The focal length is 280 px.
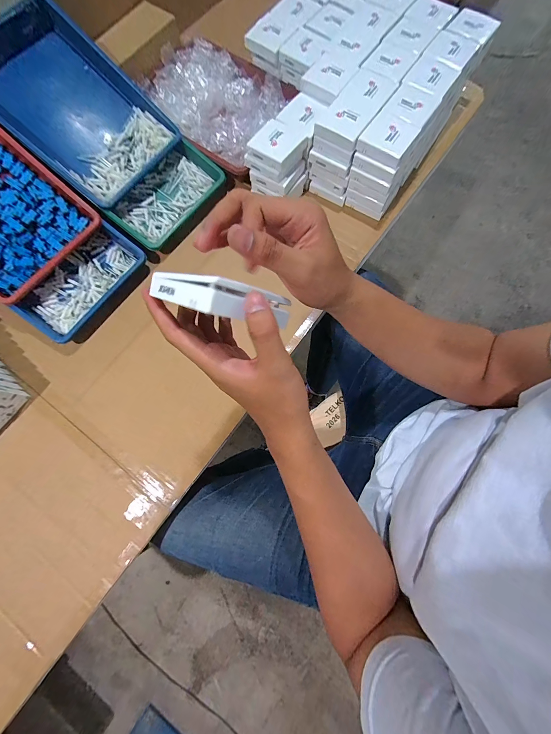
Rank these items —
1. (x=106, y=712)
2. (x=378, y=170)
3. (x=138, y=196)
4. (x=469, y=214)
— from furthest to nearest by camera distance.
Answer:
(x=469, y=214) > (x=106, y=712) > (x=138, y=196) > (x=378, y=170)

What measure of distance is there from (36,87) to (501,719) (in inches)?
39.25

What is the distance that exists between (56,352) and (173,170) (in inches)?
18.06

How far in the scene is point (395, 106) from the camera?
52.1cm

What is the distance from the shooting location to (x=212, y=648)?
1042 millimetres

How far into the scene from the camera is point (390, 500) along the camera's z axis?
0.37 metres

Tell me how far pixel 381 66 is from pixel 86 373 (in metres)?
0.83

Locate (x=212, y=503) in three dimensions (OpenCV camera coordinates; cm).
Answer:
(-11.4, 24.6, 50.7)

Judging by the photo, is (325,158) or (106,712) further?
(106,712)

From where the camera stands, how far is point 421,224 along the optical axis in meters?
1.52

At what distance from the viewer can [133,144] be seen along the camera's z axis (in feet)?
1.90

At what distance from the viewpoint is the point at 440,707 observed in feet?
0.61

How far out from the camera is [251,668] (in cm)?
103.0

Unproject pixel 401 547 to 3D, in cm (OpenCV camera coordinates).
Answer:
(13.7, 19.6, 30.5)

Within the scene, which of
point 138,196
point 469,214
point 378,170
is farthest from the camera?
point 469,214

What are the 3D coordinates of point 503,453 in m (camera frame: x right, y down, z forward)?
(0.205, 0.077, 0.253)

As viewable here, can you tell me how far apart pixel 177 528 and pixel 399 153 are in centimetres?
78.7

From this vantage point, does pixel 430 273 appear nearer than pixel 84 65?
No

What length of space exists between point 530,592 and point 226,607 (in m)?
1.25

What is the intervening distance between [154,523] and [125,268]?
1.618ft

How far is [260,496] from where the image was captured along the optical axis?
1.568 ft

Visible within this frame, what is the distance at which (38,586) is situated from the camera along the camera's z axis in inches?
18.15

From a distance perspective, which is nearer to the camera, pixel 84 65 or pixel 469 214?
pixel 84 65
